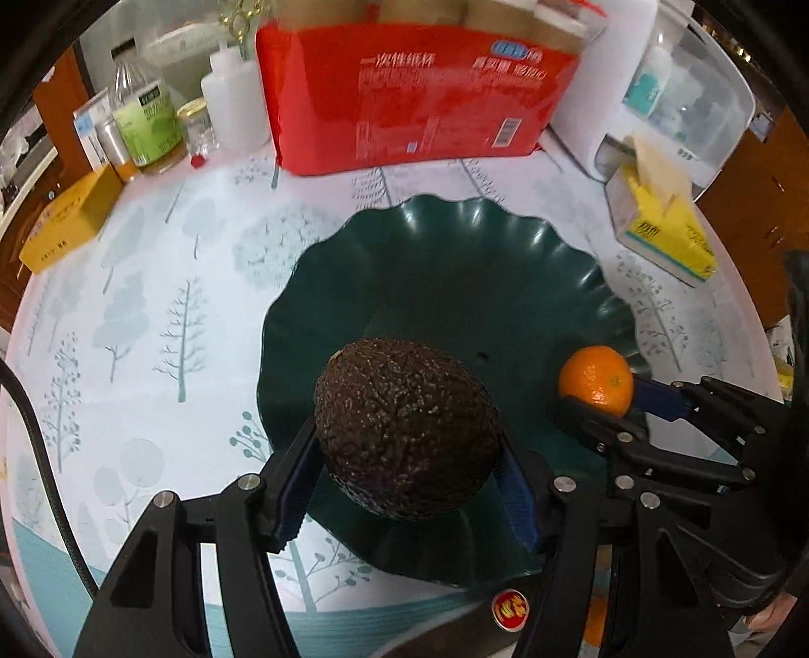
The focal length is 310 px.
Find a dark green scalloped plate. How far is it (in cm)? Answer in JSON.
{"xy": [455, 263], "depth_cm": 20.3}
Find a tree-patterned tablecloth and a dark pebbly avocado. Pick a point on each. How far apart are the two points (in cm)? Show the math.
Tree-patterned tablecloth: at (151, 314), depth ≈ 18.0 cm
Dark pebbly avocado: at (407, 428), depth ≈ 7.9 cm
Difference across the image ≈ 19.8 cm
Depth difference = 18.0 - 7.9 = 10.1 cm
Distance = √(difference across the image² + depth difference²) = √(19.8² + 10.1²) = 22.2 cm
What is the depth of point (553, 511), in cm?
6.2
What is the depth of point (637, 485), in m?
0.069
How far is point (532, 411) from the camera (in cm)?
16.7
